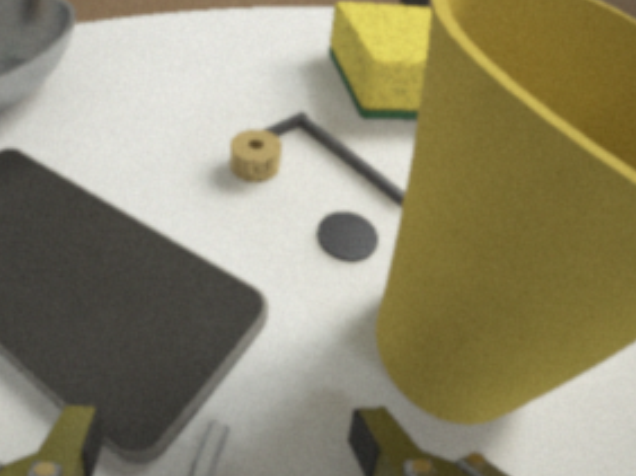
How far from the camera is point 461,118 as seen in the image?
8.4cm

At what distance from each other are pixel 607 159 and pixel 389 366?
109 millimetres

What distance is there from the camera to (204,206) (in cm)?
19.5

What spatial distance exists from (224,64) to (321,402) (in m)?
0.198

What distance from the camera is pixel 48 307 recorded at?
145 millimetres

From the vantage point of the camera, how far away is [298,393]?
0.151m

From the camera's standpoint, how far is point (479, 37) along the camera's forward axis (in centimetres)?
12.2

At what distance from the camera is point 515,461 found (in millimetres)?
146

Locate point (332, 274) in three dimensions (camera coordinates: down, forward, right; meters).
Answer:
(0.013, 0.184, 0.006)

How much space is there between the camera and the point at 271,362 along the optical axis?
15.7cm

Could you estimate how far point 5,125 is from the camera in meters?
0.214

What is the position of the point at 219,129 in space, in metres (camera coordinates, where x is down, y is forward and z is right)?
(-0.052, 0.228, -0.046)

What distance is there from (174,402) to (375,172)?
12.9 cm

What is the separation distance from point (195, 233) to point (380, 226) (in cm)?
7.5
